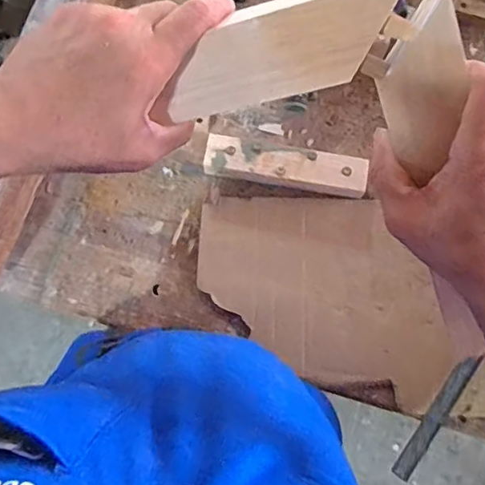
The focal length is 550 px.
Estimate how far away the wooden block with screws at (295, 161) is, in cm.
71.1
